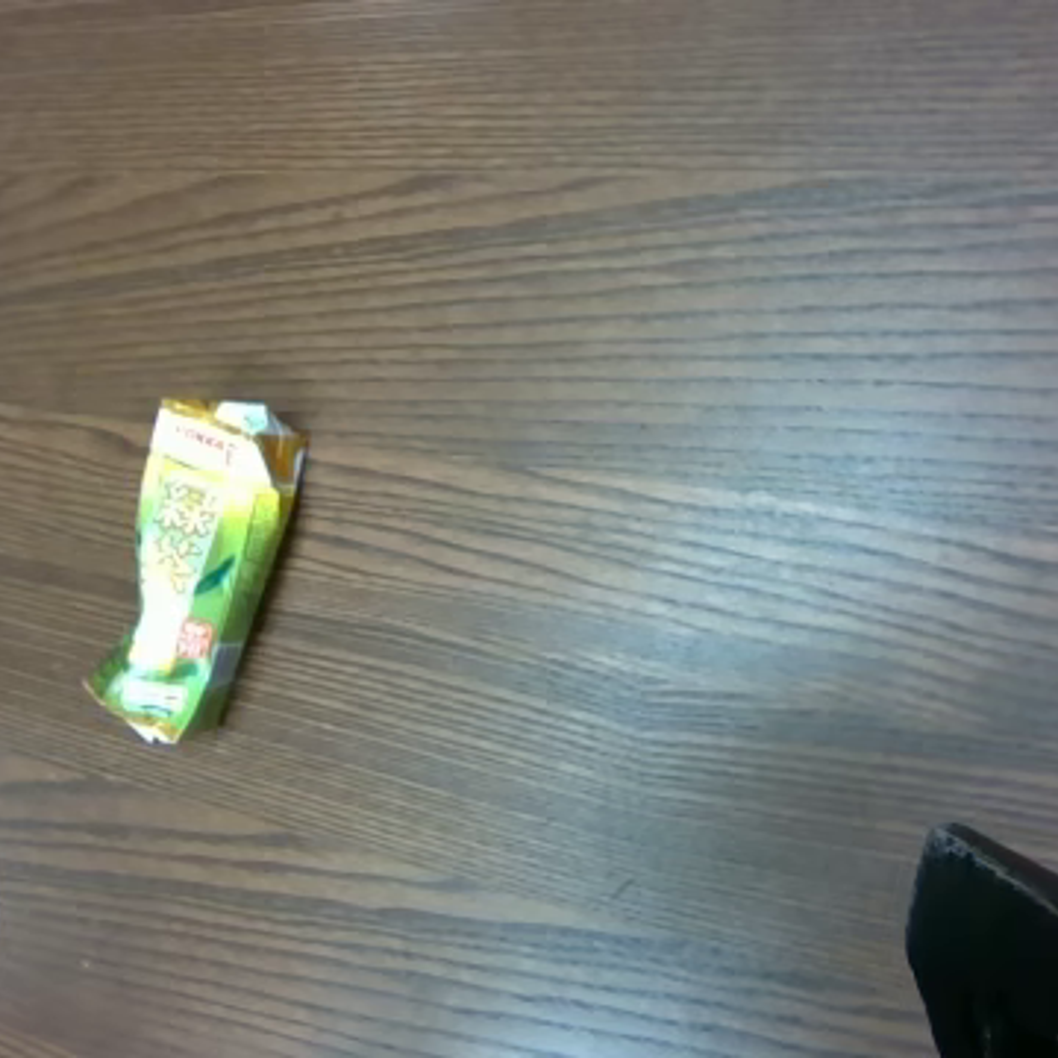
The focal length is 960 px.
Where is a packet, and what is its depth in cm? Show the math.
Location: (227, 454)
Opposite edges: (150, 738), (241, 403)
Size in pixels = √((241 - 150)² + (738 - 403)²) = 347 px
Actual size ≈ 13.9 cm
Distance = focal length × actual size / size in pixels = 960 × 13.9 / 347 = 38.5 cm
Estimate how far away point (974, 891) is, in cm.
8.4
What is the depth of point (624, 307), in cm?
37.2
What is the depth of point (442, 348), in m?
0.397
